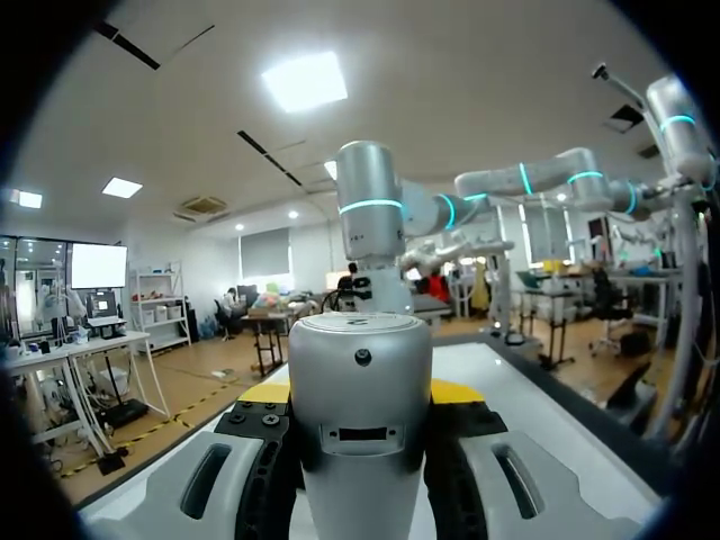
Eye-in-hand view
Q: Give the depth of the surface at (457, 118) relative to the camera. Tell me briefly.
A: About 2.07 meters.
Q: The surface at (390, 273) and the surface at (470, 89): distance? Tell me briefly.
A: roughly 2.34 meters
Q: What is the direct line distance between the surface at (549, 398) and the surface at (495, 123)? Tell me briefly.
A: roughly 2.93 meters
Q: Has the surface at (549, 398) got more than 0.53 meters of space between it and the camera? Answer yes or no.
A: No.
